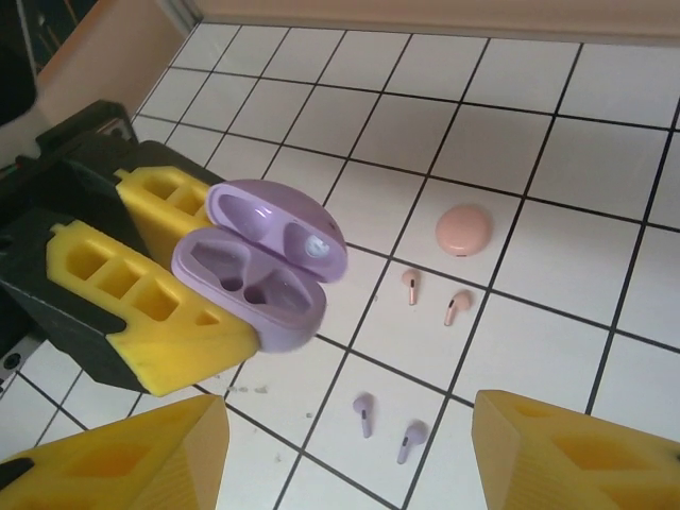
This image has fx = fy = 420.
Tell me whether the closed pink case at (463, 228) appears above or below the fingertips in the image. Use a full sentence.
The closed pink case at (463, 228) appears above the fingertips in the image.
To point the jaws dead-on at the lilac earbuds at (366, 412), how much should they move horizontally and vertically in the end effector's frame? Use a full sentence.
The in-plane displacement from the gripper axis to the lilac earbuds at (366, 412) amounts to 2.0 cm to the right and 20.9 cm down.
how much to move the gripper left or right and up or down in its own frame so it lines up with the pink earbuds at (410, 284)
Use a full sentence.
The in-plane displacement from the gripper axis to the pink earbuds at (410, 284) amounts to 6.5 cm to the right and 12.8 cm down.
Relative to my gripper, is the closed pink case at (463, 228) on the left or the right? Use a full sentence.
The closed pink case at (463, 228) lies to the gripper's right.
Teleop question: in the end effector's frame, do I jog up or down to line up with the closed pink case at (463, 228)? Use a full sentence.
In the tool frame, the vertical direction toward the closed pink case at (463, 228) is down.
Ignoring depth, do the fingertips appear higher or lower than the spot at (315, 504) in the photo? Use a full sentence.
In the photo, the fingertips appear higher than the spot at (315, 504).
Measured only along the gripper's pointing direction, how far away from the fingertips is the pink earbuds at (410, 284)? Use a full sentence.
The remaining forward travel before the fingers are even with the pink earbuds at (410, 284) is 28.1 cm.
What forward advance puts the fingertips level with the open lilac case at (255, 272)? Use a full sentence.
In the pointing direction, the distance still to close between the jaws and the open lilac case at (255, 272) is 4.3 cm.
